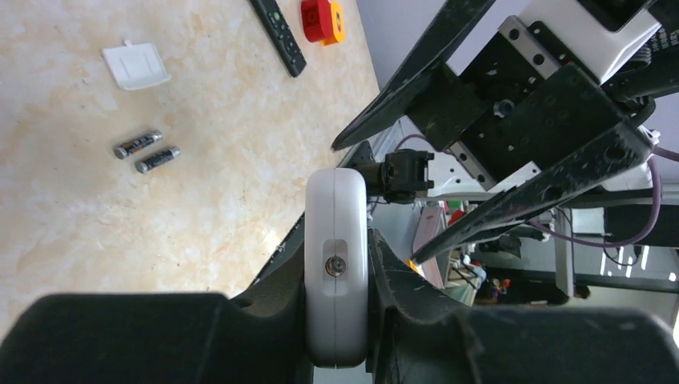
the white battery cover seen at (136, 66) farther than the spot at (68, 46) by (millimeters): 44
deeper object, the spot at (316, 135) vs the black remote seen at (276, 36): spot at (316, 135)
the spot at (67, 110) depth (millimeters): 256
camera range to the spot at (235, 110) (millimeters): 404
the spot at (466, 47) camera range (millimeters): 723
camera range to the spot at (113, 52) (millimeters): 285
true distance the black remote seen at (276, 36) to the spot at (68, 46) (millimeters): 249
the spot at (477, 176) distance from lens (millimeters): 242
